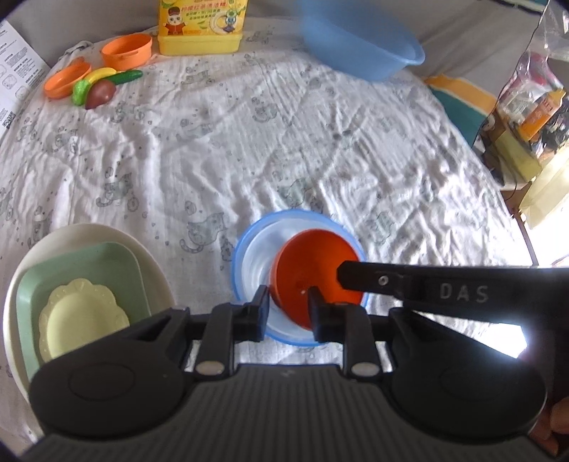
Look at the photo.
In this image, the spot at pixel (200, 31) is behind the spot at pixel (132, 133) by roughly 7 centimeters.
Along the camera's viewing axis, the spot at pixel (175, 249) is 21 centimeters out.
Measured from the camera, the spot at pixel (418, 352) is 6 centimeters away.
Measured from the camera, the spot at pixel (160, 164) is 25 centimeters away.
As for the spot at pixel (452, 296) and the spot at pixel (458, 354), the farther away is the spot at pixel (452, 296).
